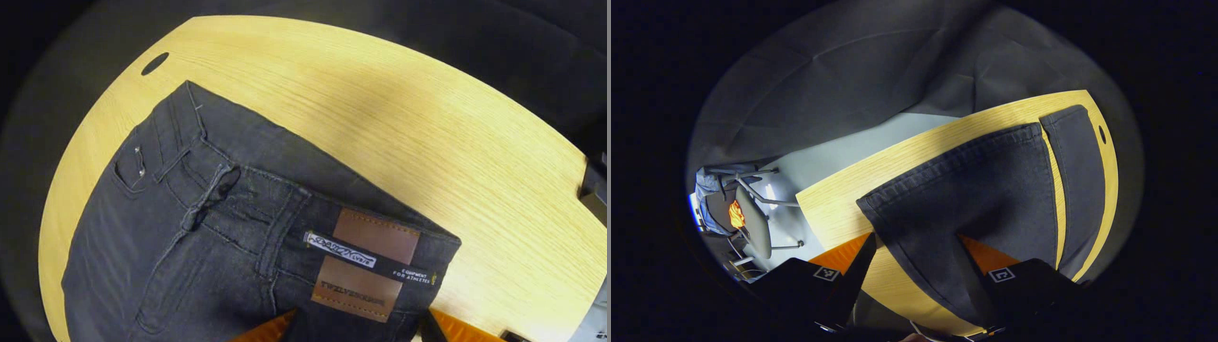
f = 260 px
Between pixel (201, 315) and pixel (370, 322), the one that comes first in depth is pixel (370, 322).
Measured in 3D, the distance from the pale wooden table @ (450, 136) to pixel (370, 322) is 0.151 m.
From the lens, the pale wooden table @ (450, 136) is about 0.153 m away.
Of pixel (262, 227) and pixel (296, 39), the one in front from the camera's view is pixel (262, 227).
